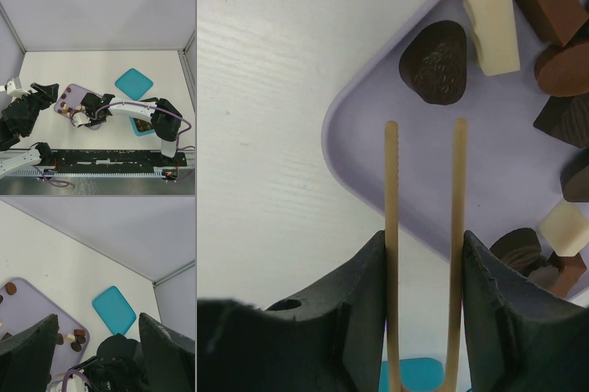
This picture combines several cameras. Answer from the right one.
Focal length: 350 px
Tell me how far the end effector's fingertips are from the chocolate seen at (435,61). Roughly 0.072 m.
